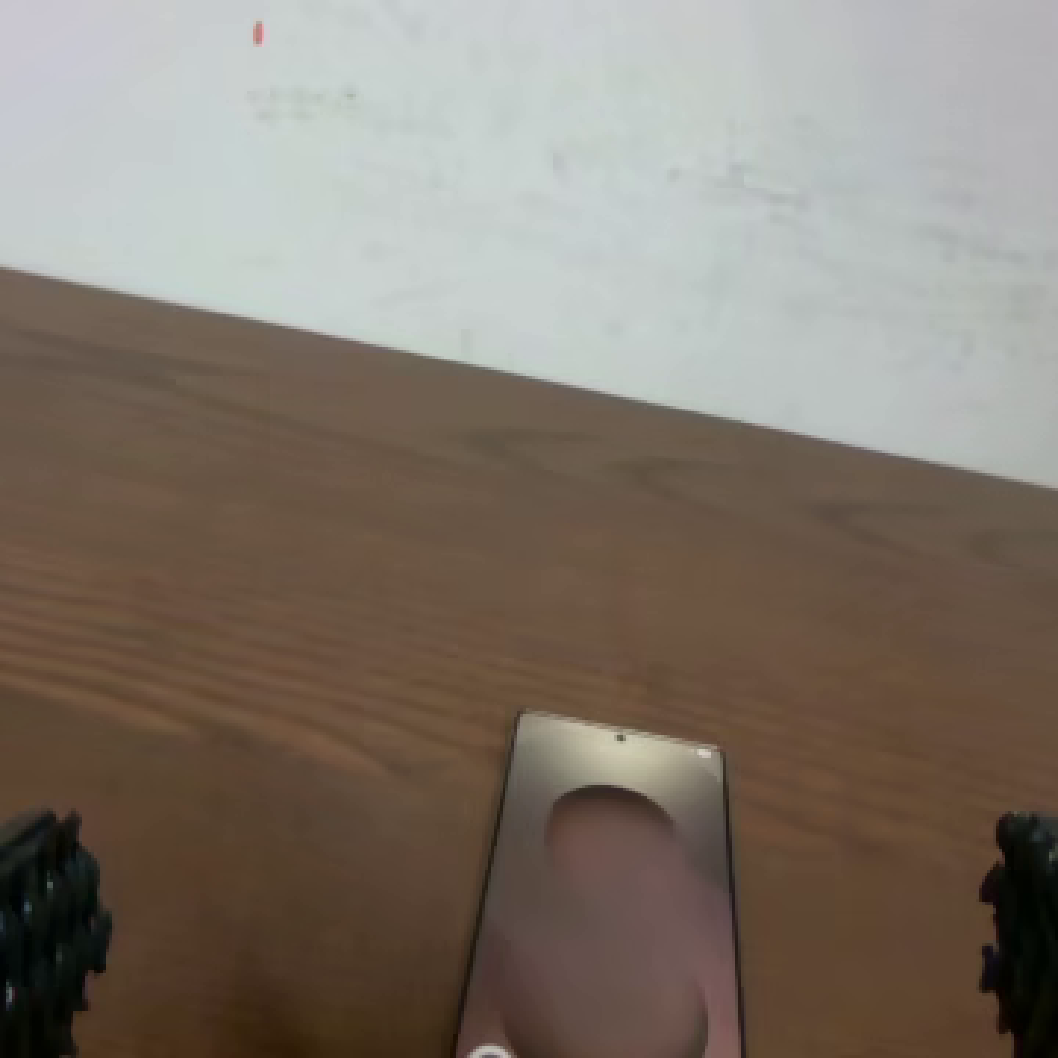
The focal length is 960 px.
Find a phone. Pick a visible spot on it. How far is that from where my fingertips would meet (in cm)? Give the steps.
Where the fingertips would meet: pixel (550, 869), depth ≈ 9.5 cm
Phone: pixel (601, 965), depth ≈ 27.4 cm
Ahead = object depth - fingertip depth = 27.4 - 9.5 = 17.9 cm
Right of the fingertips ≈ 1.3 cm
Down from the fingertips ≈ 9.1 cm
Distance = sqrt(ahead^2 + right^2 + down^2) = sqrt(17.9^2 + 1.3^2 + 9.1^2) = 20.1 cm
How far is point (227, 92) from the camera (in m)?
0.536
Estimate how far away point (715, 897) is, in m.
0.302
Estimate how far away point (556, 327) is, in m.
0.604
